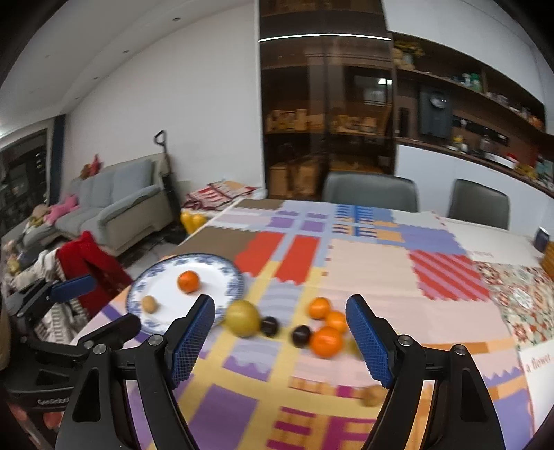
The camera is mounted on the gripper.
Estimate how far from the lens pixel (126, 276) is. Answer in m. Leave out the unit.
0.475
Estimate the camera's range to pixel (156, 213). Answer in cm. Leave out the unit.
188.1
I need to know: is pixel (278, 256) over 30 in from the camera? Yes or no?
No.
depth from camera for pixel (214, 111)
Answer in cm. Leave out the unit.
154.1
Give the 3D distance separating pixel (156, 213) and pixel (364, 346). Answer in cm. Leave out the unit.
222.9
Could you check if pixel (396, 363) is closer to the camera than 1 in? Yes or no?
No.
